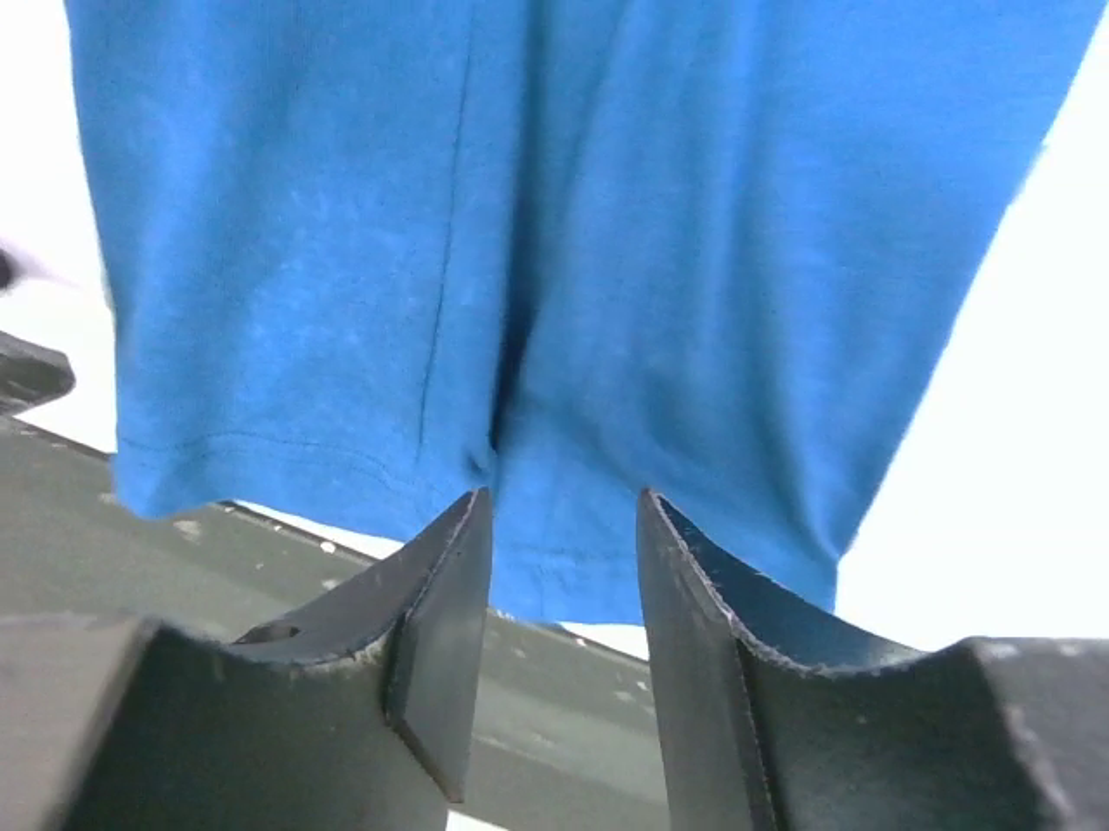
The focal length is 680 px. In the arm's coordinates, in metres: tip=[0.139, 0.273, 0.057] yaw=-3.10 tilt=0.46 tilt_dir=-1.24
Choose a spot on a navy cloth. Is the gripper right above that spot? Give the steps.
Navy cloth: at (567, 255)
Going straight down, the gripper lands at: (582, 435)
Error right in the image ≈ -0.004 m
Error up in the image ≈ 0.048 m
Image right, in the arm's axes = (cos(yaw), sin(yaw)) = (cos(-3.10), sin(-3.10)) = (-0.999, -0.042)
Image up, in the arm's axes = (-sin(yaw), cos(yaw)) = (0.042, -0.999)
Move = error right * image right + error up * image up = -0.004 * (-0.999, -0.042) + 0.048 * (0.042, -0.999) = (0.006, -0.048) m
New position = tip + move = (0.139, 0.273) + (0.006, -0.048) = (0.145, 0.225) m
Distance to move = sqrt(0.006^2 + (-0.048)^2) = 0.048 m
Lined up (within 0.02 m)? 0.048 >= 0.02, so no
